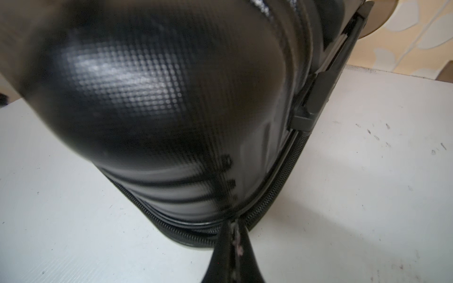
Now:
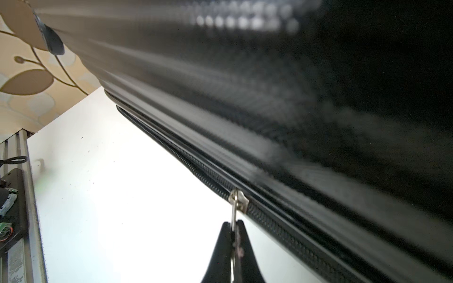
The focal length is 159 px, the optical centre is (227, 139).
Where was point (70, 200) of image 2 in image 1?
out of view
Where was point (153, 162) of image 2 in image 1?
[96, 193]
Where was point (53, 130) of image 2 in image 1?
out of view
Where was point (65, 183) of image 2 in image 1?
out of view
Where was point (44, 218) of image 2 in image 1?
out of view
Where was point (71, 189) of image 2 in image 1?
out of view
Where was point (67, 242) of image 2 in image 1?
out of view
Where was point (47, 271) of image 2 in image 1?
out of view
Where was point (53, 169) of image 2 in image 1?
out of view
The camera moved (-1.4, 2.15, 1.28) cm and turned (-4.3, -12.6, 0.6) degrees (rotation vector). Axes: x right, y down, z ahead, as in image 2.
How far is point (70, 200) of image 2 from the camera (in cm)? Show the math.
In image 1: out of view, so can't triangulate
Estimated depth ≈ 27.0 cm
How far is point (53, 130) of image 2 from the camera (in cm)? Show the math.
In image 1: out of view, so can't triangulate
Estimated depth ≈ 42.7 cm
